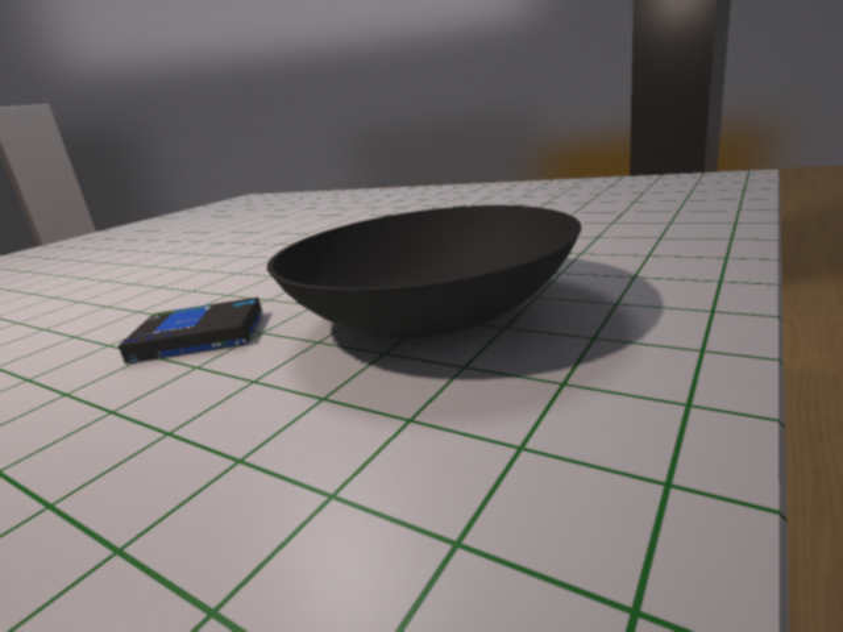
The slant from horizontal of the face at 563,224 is 63 degrees.
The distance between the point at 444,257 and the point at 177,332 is 0.175 meters.
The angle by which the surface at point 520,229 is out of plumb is 35 degrees.
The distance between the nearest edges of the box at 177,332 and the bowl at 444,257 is 0.034 meters.
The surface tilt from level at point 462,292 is 62 degrees.
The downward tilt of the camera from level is 22 degrees.
